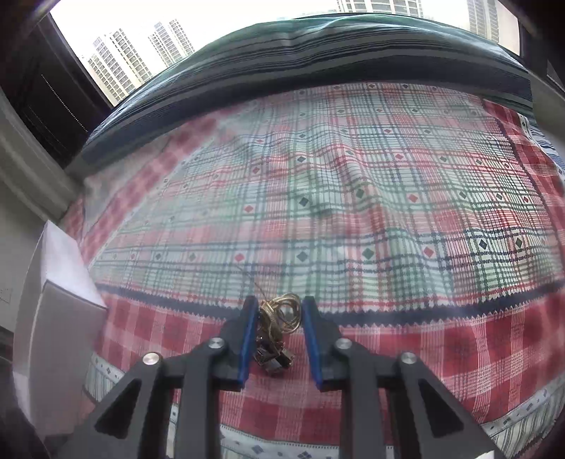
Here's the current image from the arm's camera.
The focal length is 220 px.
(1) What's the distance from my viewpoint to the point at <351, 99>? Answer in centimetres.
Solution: 23.1
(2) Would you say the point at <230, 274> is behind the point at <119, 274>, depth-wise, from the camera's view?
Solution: no
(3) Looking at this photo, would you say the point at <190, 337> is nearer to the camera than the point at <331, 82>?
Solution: yes
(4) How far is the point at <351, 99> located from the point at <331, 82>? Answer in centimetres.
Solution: 6.6
